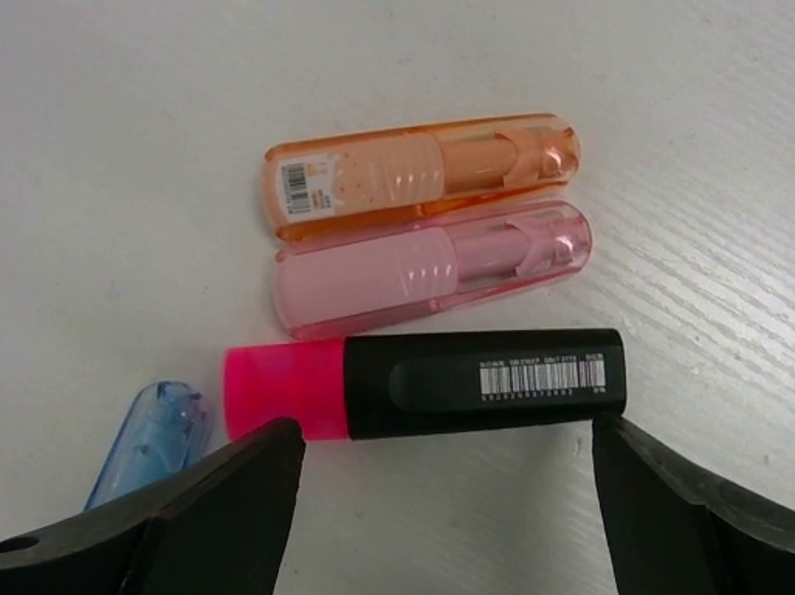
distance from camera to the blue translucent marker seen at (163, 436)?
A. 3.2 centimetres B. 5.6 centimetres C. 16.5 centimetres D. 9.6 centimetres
C.

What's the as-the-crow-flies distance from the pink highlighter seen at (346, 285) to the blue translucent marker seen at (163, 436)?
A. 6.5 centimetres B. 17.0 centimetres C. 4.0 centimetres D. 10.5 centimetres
A.

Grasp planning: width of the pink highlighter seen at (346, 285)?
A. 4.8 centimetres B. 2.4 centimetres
B.

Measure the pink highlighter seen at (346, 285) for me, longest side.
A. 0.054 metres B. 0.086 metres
B.

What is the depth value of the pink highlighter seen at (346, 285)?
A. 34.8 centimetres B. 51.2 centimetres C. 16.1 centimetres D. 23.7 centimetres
C.

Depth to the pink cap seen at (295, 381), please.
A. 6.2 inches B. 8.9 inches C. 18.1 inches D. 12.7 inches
A.

